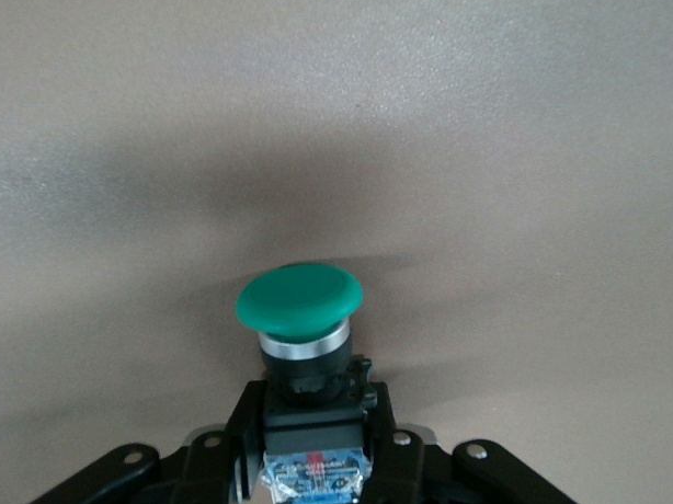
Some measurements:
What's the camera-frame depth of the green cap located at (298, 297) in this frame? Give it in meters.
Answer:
0.128m
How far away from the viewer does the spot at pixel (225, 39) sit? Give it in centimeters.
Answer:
12.4cm
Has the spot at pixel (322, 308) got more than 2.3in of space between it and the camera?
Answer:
yes
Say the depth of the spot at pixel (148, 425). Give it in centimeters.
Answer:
16.3cm
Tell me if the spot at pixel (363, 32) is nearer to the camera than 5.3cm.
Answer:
no
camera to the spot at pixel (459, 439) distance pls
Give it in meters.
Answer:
0.169m
